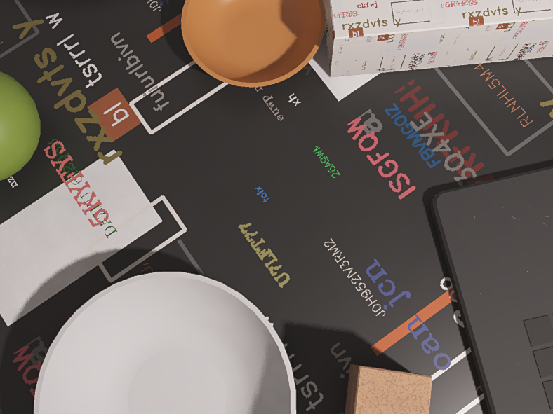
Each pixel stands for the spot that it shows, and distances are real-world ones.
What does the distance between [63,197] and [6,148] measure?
0.057 metres

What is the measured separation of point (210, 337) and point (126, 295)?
60 millimetres

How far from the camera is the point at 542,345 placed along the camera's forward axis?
0.403 meters

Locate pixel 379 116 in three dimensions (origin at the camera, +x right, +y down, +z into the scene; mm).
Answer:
(71, -63, 452)

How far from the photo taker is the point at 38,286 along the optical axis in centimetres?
43.5

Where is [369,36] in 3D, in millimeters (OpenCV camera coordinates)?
(57, -105, 403)

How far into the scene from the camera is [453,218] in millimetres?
422

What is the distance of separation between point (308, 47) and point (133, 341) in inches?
8.95

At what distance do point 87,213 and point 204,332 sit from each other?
116 mm

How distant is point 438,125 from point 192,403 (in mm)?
247

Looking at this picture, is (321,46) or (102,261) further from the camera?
(321,46)

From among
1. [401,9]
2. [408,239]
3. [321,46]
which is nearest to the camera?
[401,9]

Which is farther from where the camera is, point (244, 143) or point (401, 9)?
point (244, 143)

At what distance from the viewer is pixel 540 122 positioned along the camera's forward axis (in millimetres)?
446

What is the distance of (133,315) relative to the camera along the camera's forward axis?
41.0cm

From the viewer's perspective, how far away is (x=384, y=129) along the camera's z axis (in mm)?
450

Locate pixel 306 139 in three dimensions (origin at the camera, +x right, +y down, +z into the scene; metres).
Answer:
(0.021, -0.046, 0.450)

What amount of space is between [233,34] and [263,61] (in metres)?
0.030

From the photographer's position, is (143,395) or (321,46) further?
(321,46)

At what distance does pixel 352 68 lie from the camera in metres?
0.447

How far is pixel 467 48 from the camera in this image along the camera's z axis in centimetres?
43.2

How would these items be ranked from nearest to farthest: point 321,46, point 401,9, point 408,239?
point 401,9 → point 408,239 → point 321,46

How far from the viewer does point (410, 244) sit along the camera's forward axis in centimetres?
43.2
